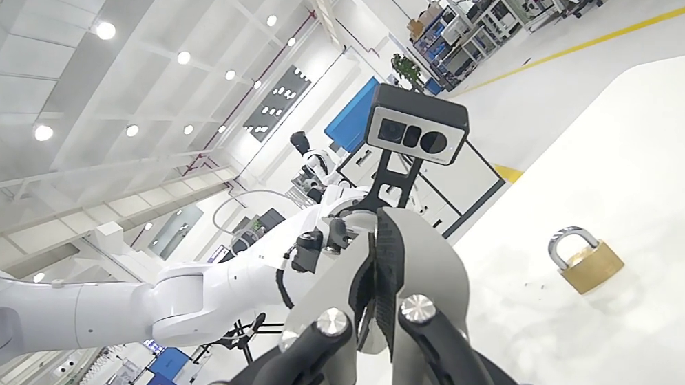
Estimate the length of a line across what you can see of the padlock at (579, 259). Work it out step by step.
True size ~ 4.1 cm
Opposite edges: (562, 277), (598, 241)
Size in pixels = sqrt((598 - 562)**2 + (277 - 241)**2) = 51 px
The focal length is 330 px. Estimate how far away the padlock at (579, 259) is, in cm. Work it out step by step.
Depth = focal length * true size / size in pixels = 330 * 4.1 / 51 = 26.5 cm
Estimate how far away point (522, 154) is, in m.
2.368
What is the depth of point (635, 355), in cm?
21.4
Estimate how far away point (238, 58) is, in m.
5.384
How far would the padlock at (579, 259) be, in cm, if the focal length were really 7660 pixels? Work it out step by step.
Depth = focal length * true size / size in pixels = 7660 * 4.1 / 51 = 615.8 cm
